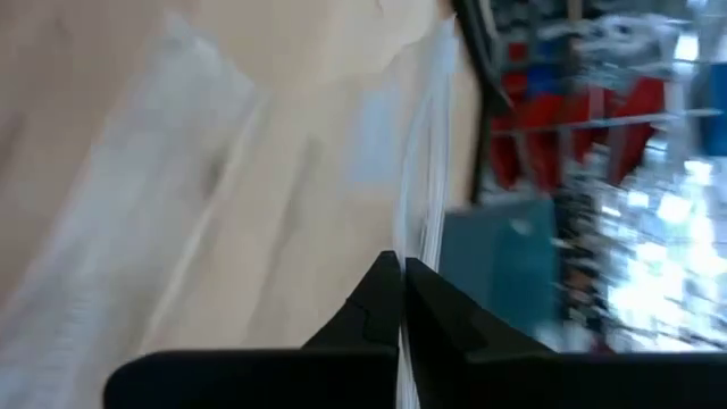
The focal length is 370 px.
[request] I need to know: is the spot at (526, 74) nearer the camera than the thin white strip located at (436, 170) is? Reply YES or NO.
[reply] NO.
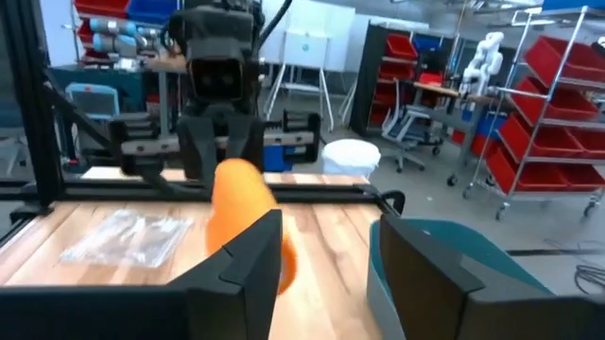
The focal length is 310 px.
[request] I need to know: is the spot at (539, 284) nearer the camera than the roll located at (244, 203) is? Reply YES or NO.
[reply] NO.
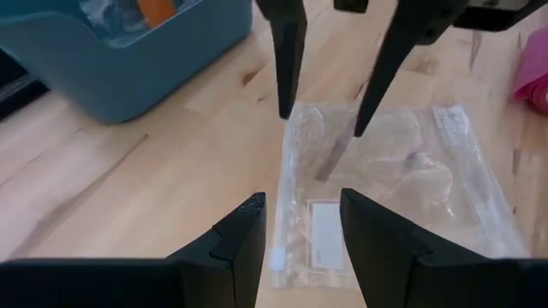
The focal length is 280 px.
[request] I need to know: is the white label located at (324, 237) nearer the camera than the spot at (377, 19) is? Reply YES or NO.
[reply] YES.
